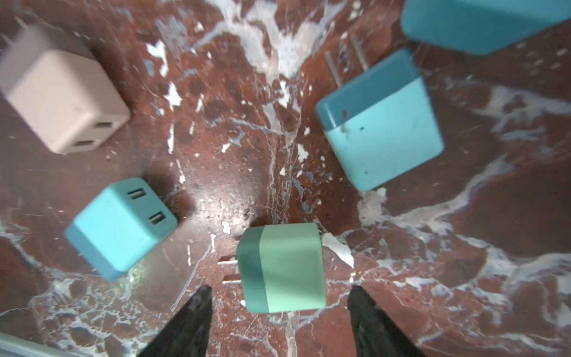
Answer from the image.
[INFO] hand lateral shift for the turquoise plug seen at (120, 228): left: 86 mm
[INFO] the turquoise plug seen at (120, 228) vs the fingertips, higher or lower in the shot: higher
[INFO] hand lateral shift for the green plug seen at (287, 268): right: 6 mm
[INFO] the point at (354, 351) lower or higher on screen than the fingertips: lower
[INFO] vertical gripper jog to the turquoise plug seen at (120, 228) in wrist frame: up: 14 mm
